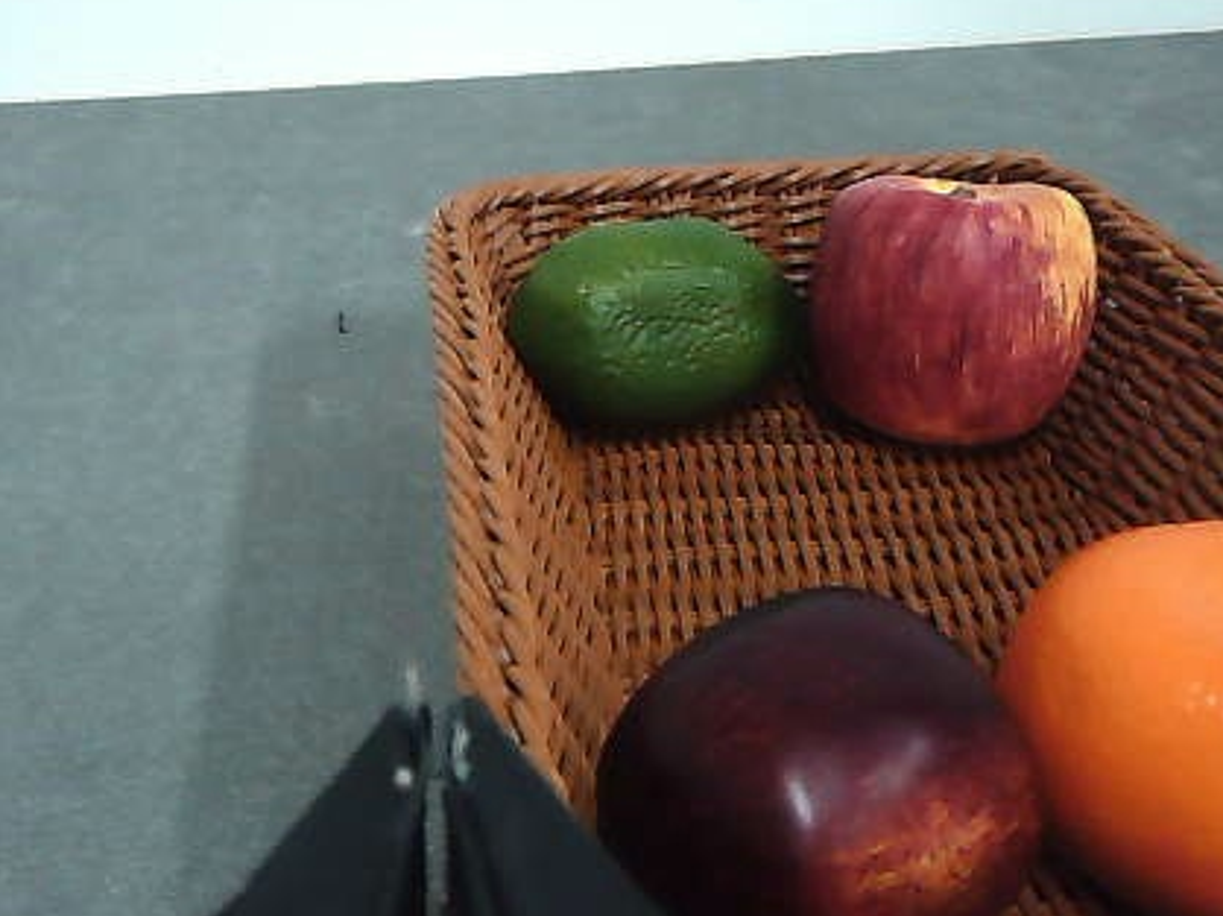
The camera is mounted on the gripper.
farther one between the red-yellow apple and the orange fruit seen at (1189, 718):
The red-yellow apple
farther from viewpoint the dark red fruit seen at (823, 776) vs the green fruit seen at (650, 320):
The green fruit
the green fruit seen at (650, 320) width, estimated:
0.073 m
